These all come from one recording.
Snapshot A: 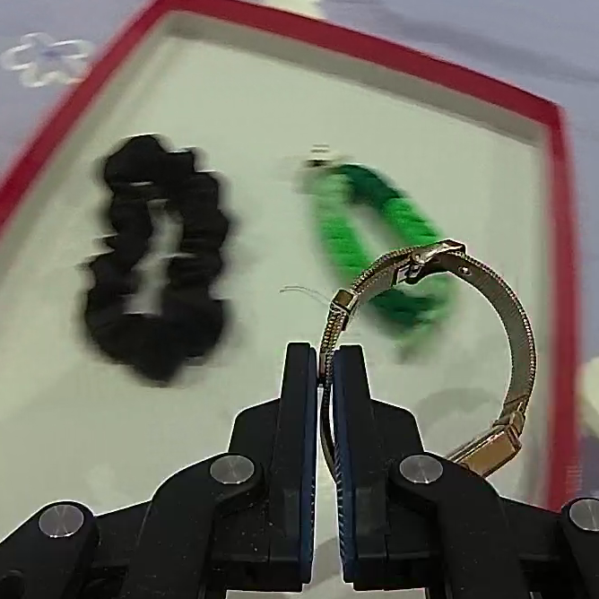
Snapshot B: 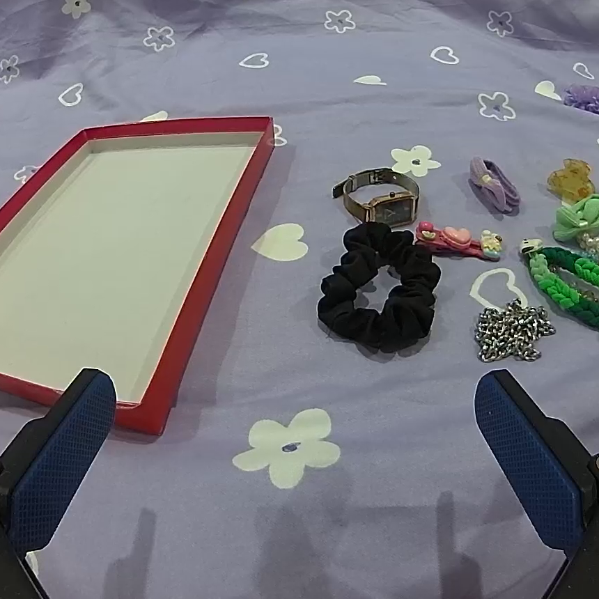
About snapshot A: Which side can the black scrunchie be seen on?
Left

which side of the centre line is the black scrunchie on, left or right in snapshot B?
Right

